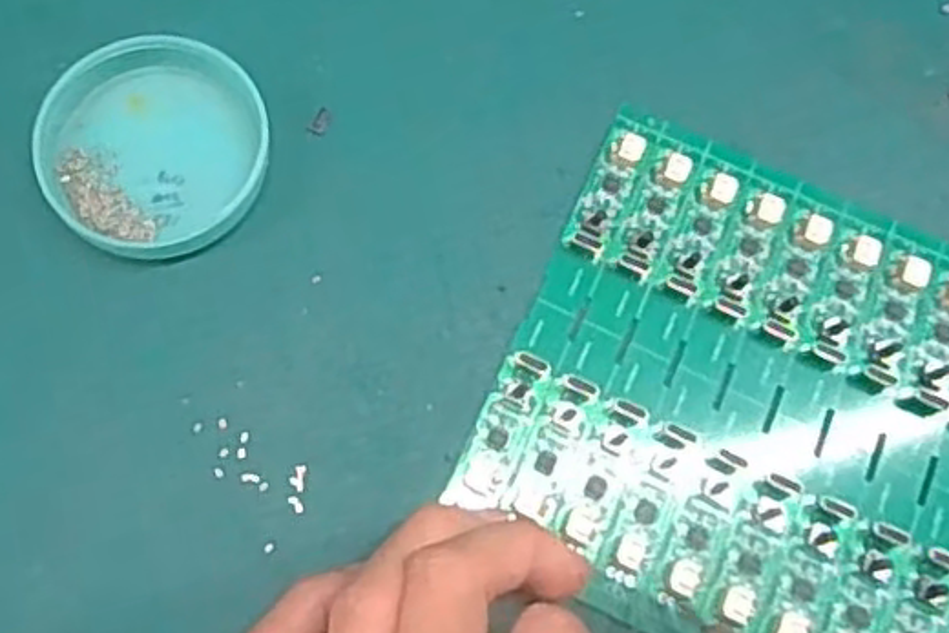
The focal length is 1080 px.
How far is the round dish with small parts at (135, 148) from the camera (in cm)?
31.1
